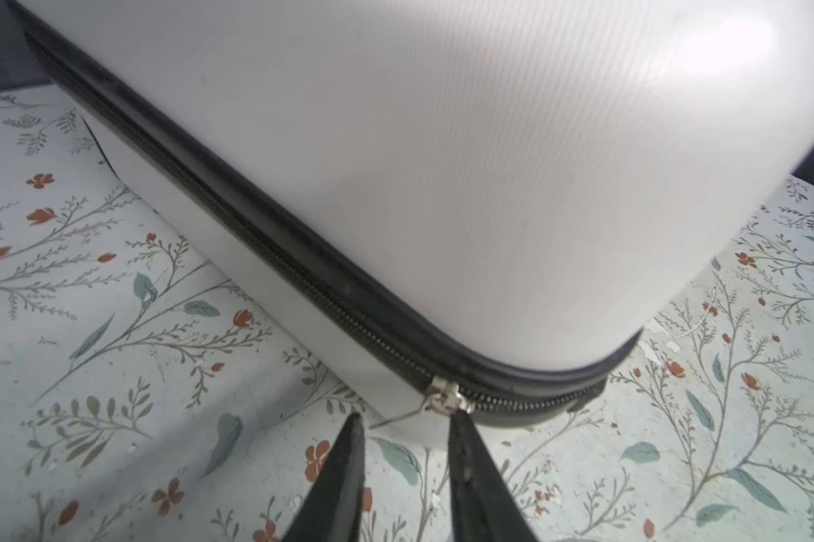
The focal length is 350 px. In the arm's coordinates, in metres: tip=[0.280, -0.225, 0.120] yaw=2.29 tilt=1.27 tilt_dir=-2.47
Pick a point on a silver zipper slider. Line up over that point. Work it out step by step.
Silver zipper slider: at (443, 400)
Where the gripper would land: (373, 515)
Error right in the picture ≈ 0.011 m
Error up in the picture ≈ 0.009 m
Picture right, in the arm's axes = (cos(yaw), sin(yaw)) = (cos(2.29), sin(2.29)) = (-0.659, 0.752)
Picture up, in the arm's axes = (-sin(yaw), cos(yaw)) = (-0.752, -0.659)
Move = error right × picture right + error up × picture up = 0.011 × (-0.659, 0.752) + 0.009 × (-0.752, -0.659) = (-0.014, 0.002) m
Target = tip + move = (0.280, -0.225) + (-0.014, 0.002) = (0.266, -0.223) m
Length of the move = √((-0.014)² + 0.002²) = 0.014 m
Already lined up (within 0.02 m)? 0.014 < 0.02, so yes
